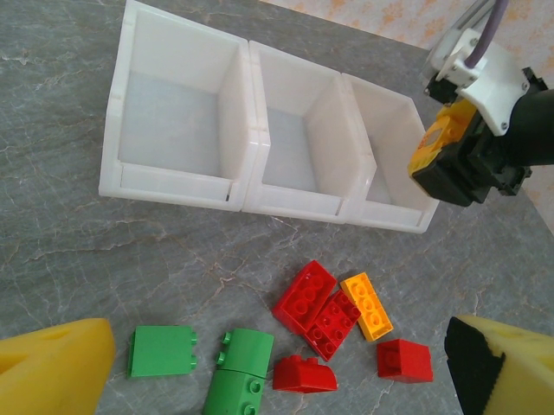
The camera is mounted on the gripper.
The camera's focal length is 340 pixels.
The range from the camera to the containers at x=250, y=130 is 29.8 cm.
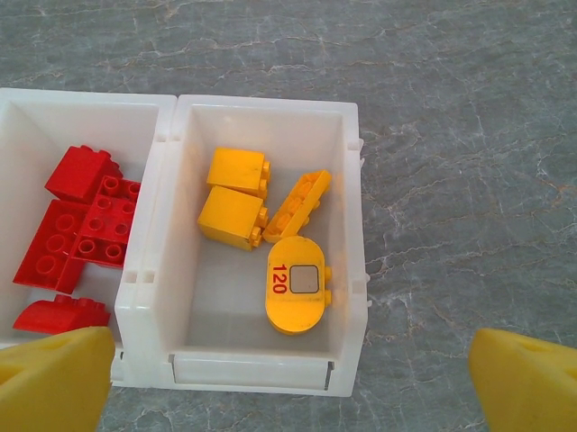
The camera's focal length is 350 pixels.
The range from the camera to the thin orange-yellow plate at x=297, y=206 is 26.1 cm.
